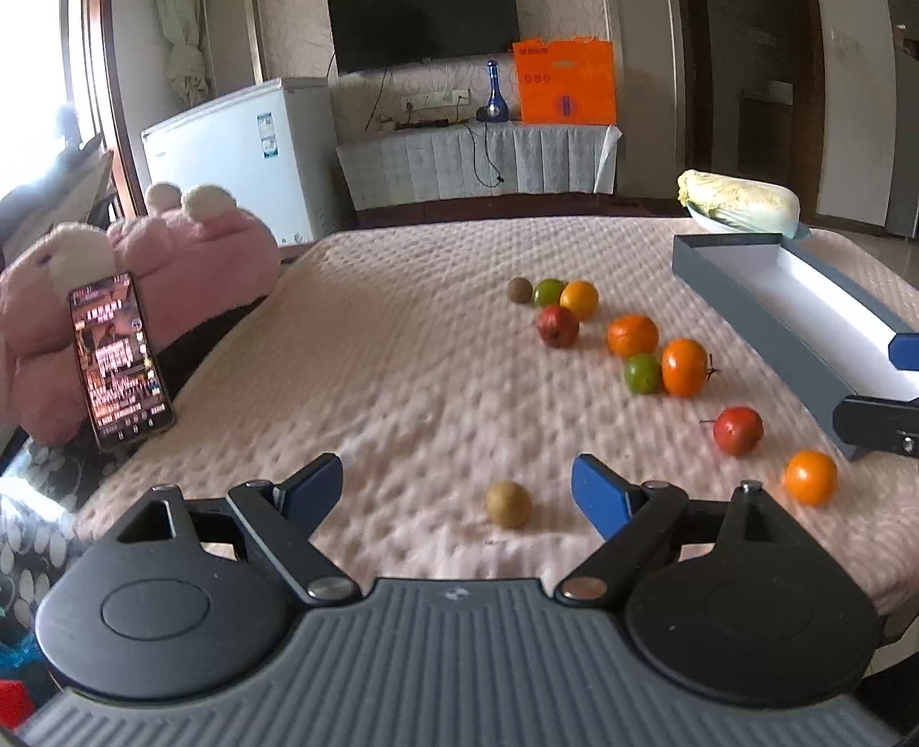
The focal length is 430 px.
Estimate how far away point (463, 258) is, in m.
0.509
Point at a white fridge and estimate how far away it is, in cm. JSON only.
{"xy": [263, 143], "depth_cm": 147.9}
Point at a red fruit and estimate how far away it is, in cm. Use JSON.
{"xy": [556, 325], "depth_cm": 32.0}
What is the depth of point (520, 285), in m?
0.393
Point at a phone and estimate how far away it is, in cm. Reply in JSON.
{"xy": [129, 403], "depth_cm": 28.1}
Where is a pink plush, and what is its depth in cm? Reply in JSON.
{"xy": [199, 260], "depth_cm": 36.6}
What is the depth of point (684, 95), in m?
1.665
